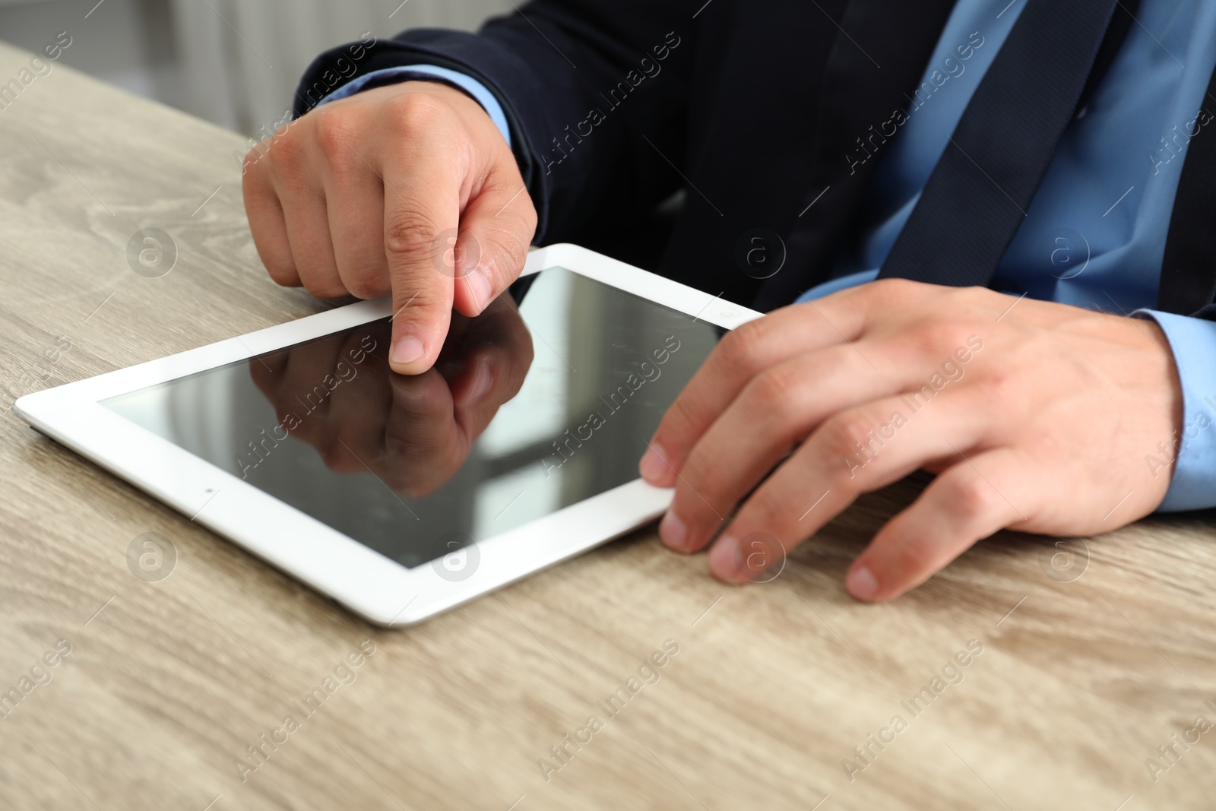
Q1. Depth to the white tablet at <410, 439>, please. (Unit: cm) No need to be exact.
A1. ~46 cm

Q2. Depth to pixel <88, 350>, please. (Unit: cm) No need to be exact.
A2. ~52 cm

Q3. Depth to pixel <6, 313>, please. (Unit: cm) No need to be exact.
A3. ~55 cm

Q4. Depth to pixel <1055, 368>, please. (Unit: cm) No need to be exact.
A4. ~45 cm

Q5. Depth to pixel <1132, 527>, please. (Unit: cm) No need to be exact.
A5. ~45 cm

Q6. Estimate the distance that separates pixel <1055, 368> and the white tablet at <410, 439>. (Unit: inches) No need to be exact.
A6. ~8 in

